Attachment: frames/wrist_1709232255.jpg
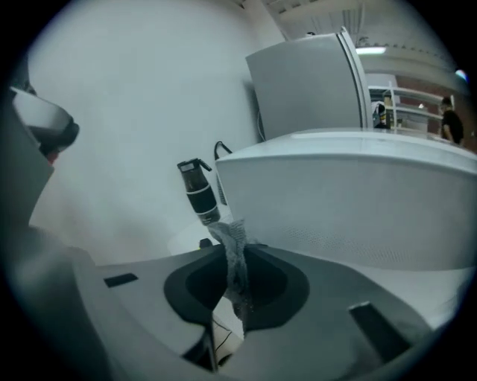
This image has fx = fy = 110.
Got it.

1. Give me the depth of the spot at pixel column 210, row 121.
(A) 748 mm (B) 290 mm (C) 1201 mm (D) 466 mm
(D)
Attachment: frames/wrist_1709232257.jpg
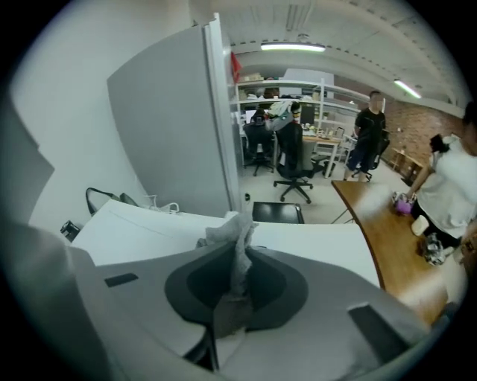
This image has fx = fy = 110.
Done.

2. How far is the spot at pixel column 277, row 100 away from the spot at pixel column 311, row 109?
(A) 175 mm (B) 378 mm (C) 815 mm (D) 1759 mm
(C)
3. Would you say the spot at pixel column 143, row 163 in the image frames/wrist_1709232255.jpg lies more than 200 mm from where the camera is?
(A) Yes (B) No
(A)
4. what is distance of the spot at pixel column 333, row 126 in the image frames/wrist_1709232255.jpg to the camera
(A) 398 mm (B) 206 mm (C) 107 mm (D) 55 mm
(A)
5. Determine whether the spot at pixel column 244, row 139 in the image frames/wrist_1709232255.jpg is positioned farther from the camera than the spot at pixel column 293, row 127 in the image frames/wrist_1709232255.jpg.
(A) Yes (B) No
(A)
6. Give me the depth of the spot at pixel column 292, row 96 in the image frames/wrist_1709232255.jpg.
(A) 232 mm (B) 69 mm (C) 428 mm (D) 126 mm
(C)
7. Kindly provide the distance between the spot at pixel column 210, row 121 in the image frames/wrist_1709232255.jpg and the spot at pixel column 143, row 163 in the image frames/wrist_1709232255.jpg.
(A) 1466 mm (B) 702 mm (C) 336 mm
(C)
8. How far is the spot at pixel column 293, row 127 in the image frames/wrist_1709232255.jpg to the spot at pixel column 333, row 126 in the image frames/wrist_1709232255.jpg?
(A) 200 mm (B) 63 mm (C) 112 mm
(A)
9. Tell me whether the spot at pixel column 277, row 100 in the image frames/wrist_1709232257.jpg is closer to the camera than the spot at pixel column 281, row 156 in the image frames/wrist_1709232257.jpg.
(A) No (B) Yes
(A)
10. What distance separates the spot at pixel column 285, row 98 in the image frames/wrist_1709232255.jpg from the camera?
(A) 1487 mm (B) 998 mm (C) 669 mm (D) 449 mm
(D)
